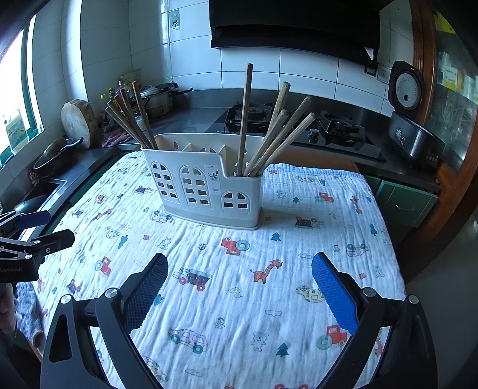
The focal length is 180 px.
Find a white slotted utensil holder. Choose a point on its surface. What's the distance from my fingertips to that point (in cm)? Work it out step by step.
Where the fingertips would meet: at (239, 254), depth ≈ 12.9 cm
White slotted utensil holder: at (191, 168), depth ≈ 24.8 cm
Forward = object depth − fingertip depth = 24.8 − 12.9 = 11.9 cm
Right of the fingertips ≈ -6.6 cm
Down from the fingertips ≈ -8.6 cm
Straight-line distance = √(forward² + right² + down²) = √(11.9² + (-6.6)² + (-8.6)²) = 16.1 cm
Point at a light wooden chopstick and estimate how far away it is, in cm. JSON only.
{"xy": [246, 100], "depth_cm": 17.3}
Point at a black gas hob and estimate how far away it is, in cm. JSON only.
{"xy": [336, 133], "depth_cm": 67.6}
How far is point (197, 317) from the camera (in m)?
0.203
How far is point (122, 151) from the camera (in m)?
0.713
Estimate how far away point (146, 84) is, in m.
0.956
